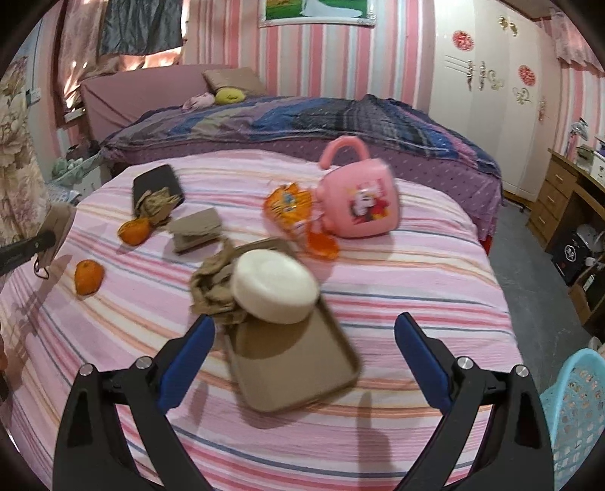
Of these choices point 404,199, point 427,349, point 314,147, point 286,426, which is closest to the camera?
point 427,349

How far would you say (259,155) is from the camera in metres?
0.372

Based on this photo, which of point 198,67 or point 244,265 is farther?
point 198,67

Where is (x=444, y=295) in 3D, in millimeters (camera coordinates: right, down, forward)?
(119, 40, 167)

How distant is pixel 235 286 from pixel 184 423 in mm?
97

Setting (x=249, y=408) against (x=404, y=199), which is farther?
(x=404, y=199)

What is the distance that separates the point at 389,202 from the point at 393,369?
14.0 centimetres

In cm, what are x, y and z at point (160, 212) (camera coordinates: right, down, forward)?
(-16.9, -4.2, 23.6)

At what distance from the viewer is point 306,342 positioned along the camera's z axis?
14.6cm

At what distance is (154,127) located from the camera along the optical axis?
38.01 inches

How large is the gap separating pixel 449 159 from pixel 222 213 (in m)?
0.735

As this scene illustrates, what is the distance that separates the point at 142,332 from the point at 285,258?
0.130 metres

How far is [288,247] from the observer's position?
0.216 meters

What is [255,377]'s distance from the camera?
125mm

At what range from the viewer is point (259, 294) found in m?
0.134

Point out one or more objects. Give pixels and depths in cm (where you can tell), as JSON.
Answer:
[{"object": "brown tray", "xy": [298, 373], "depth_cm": 12.8}, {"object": "blue basket", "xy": [574, 411]}, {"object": "orange snack wrapper", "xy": [291, 207]}, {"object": "white round lid", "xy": [276, 285], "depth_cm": 14.3}, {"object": "pink mug", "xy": [359, 204], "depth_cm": 19.9}]

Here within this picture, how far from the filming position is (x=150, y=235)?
0.787ft

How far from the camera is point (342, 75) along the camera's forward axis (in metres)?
2.037
